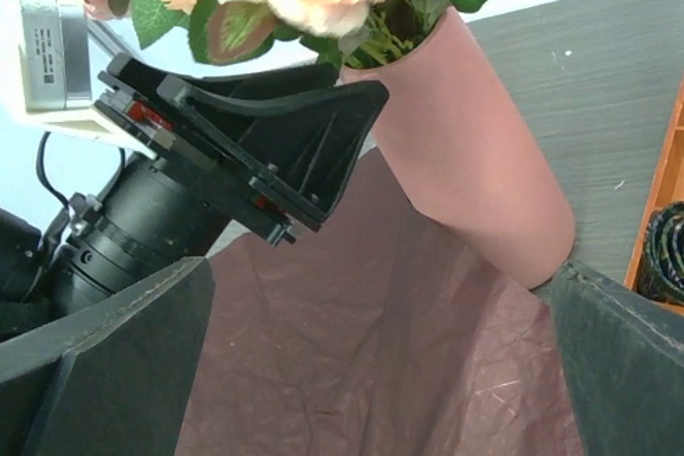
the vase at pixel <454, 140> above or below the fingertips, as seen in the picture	above
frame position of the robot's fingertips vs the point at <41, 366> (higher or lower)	higher
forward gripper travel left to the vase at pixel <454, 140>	21.1 cm
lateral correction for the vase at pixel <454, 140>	right
